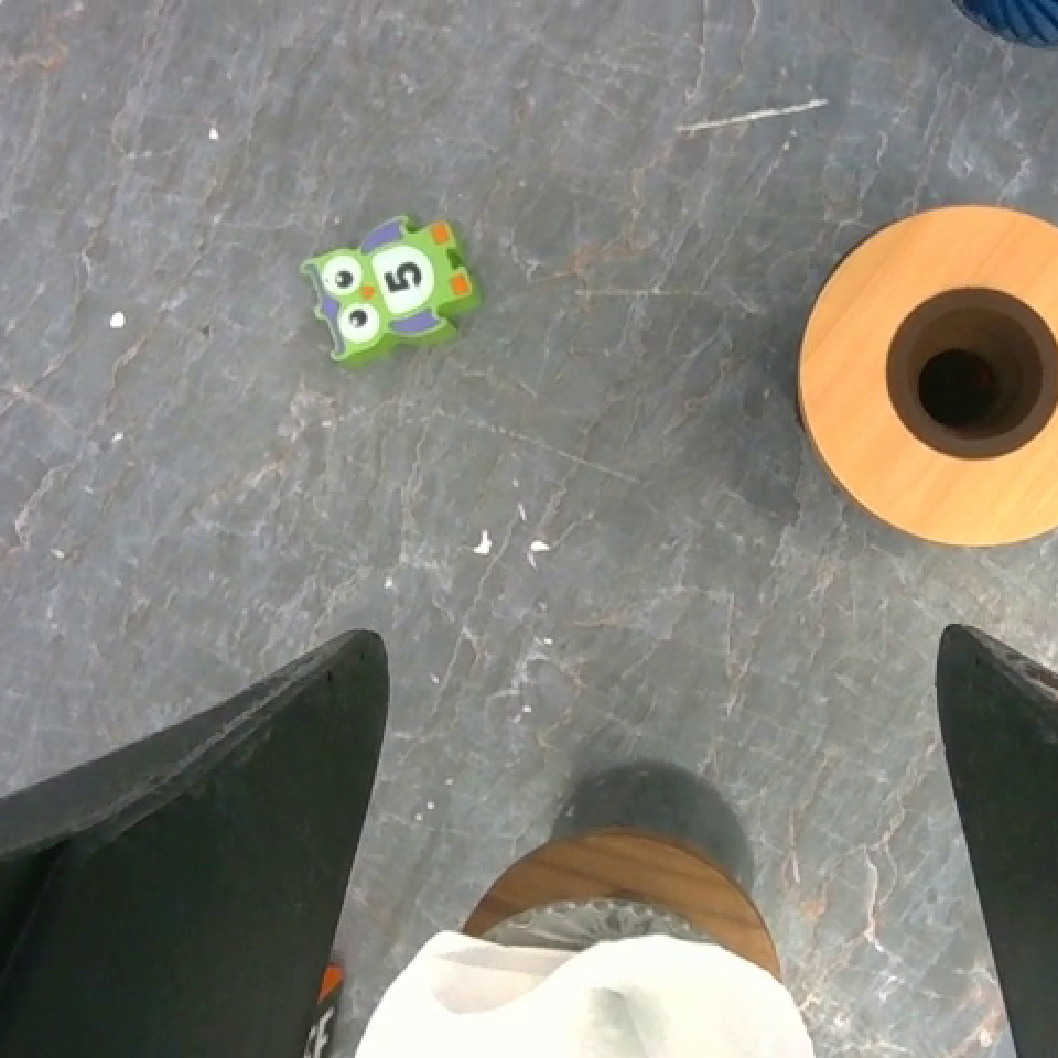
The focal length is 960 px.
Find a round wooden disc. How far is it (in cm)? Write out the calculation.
Pixel: (988, 483)
Opposite edges: (972, 208), (972, 543)
Size in pixels = 543 - 208 = 335 px
Actual size ~ 11.8 cm
Distance = focal length * actual size / size in pixels = 960 * 11.8 / 335 = 33.8 cm
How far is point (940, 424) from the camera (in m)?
0.35
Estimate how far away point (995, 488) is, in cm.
32.7
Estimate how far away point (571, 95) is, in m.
0.44
